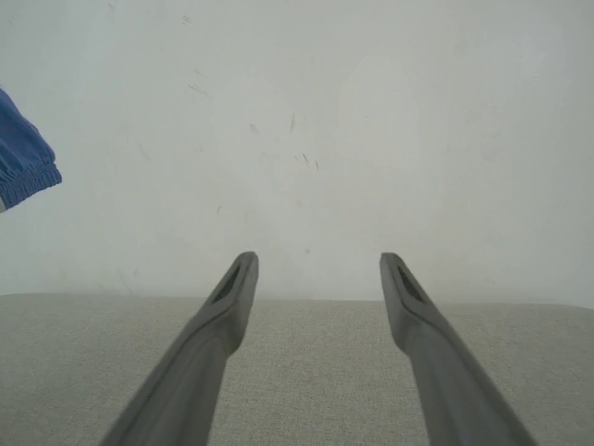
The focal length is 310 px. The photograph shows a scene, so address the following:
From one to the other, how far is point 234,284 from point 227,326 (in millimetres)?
15

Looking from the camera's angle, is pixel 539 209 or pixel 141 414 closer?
pixel 141 414

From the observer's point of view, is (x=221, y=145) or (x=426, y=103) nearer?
(x=426, y=103)

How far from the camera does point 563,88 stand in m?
0.389

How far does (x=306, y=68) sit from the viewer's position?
1.506 feet

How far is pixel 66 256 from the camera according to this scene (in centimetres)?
66.1

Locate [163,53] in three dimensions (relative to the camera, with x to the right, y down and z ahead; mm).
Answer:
(-202, -258, 497)

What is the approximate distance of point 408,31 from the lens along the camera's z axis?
0.417 meters

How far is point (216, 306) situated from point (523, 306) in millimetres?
482

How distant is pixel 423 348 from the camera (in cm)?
7.1

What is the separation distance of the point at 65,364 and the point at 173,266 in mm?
276

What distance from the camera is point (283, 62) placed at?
0.464 m

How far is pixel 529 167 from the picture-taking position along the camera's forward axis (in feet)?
1.392

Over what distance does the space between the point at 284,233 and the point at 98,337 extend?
0.990 feet

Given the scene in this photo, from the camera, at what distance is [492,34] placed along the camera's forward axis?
15.50 inches

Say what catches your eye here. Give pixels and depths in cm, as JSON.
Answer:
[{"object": "grey fabric-covered bench", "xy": [323, 384], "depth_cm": 28.1}]

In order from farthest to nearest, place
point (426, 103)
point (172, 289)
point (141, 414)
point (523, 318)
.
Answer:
point (172, 289) > point (426, 103) > point (523, 318) > point (141, 414)

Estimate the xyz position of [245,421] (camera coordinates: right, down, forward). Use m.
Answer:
(-0.044, 0.167, 0.248)
